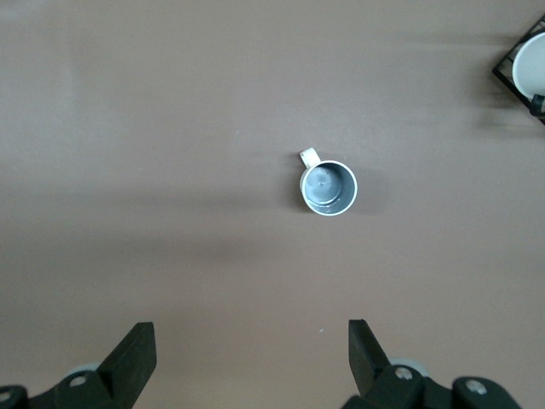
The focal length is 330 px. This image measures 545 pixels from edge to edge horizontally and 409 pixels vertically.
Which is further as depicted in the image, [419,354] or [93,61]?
[419,354]

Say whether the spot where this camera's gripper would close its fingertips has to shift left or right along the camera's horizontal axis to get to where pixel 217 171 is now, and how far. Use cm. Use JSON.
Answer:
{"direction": "left", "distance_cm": 9.0}

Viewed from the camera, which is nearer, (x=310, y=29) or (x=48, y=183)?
(x=310, y=29)

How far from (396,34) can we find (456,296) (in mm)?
480

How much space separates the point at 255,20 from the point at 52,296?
0.624 metres

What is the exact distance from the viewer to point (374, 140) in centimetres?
57.4

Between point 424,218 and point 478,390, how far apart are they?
54.2 cm

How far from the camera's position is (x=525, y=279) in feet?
1.976

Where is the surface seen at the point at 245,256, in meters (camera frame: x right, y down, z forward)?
(-0.053, 0.092, 0.605)

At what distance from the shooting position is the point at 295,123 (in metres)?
0.572

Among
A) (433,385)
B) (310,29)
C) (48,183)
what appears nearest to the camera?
(433,385)

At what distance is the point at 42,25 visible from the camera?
21.87 inches

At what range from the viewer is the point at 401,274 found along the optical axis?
0.605 metres

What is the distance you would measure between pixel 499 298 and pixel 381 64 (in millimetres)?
479

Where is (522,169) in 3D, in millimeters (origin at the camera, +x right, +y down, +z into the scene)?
(437, -65, 576)

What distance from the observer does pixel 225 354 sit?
63.2cm

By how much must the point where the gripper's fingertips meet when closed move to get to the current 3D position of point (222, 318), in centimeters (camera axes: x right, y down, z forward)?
(-8.7, 15.3, 45.8)

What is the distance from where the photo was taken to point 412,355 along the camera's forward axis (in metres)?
0.625

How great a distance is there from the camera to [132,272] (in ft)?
2.008

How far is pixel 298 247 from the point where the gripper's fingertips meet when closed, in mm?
442

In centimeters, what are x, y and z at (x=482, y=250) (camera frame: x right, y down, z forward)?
(37.9, 8.1, 59.6)

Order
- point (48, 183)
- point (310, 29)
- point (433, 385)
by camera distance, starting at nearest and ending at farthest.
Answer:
point (433, 385) < point (310, 29) < point (48, 183)

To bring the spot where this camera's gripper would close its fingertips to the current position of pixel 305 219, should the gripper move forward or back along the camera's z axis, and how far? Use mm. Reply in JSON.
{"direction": "forward", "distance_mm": 431}

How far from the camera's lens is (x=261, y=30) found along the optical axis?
552 mm

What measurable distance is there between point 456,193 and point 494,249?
12.8cm

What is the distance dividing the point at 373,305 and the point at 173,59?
22.32 inches

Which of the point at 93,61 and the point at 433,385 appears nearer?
the point at 433,385
